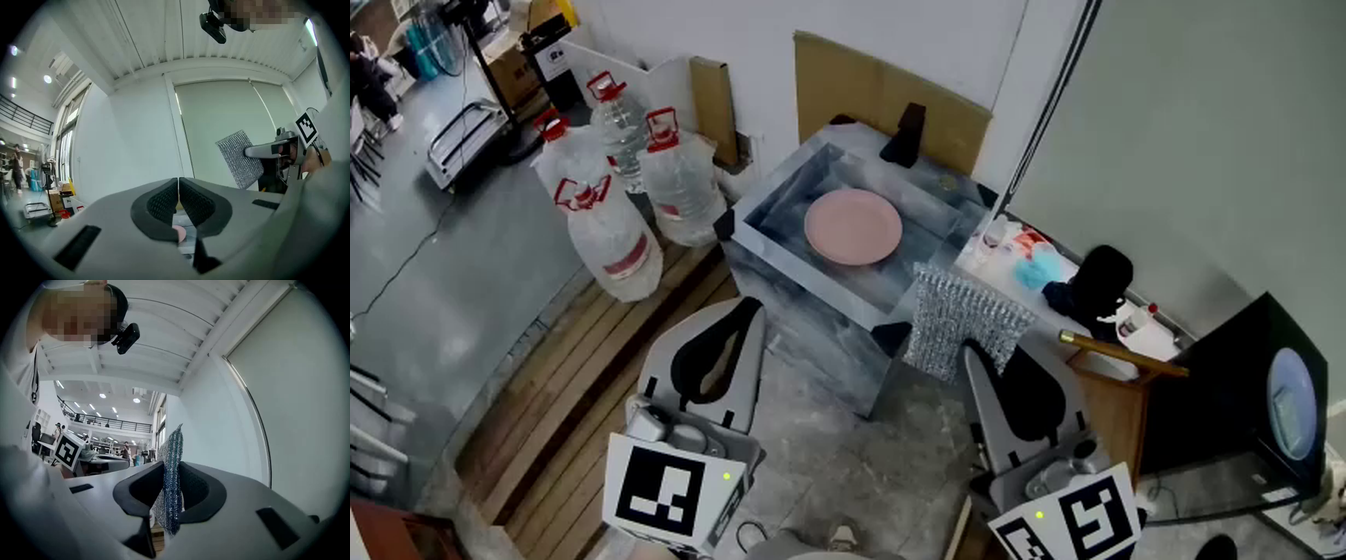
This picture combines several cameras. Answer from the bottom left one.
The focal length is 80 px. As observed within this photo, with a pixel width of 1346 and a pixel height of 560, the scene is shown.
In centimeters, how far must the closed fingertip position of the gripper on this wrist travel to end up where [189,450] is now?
124.9

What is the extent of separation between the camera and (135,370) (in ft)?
4.855

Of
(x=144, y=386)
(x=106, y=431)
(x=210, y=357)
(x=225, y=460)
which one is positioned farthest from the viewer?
(x=106, y=431)

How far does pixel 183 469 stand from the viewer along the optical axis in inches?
3.52

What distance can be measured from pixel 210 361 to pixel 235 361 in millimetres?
379

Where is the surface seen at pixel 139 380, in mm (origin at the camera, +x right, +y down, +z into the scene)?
(-711, -779, 1518)

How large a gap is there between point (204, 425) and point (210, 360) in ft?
3.292

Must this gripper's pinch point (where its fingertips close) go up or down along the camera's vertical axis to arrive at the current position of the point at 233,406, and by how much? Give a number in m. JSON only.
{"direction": "up", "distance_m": 0.167}

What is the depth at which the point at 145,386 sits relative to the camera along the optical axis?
1.638 meters

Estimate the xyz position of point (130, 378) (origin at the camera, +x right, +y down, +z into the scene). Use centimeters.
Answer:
(-89.7, -82.1, 146.0)

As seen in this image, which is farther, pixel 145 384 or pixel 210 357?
pixel 145 384

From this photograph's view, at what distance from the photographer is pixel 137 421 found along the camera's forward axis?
5574mm

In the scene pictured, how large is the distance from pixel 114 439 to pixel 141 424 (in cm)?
219.6

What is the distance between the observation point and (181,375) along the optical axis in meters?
1.683

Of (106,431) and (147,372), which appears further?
(106,431)

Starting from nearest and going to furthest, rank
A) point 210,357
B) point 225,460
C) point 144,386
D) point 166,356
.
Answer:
1. point 225,460
2. point 210,357
3. point 166,356
4. point 144,386

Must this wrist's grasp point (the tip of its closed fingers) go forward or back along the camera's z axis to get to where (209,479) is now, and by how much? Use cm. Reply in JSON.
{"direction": "back", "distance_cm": 4.9}

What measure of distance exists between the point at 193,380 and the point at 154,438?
4.409 meters

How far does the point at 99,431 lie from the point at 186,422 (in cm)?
610.5

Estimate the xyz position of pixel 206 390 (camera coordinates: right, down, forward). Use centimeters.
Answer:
(44.3, -40.0, 108.4)

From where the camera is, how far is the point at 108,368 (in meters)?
1.331

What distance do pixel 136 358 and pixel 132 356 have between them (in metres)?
0.079

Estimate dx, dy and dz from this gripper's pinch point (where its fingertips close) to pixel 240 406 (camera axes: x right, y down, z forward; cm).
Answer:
(58.6, -16.4, 50.2)

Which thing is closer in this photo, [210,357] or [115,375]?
[210,357]

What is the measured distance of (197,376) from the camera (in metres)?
1.335

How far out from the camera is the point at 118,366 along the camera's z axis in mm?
1347
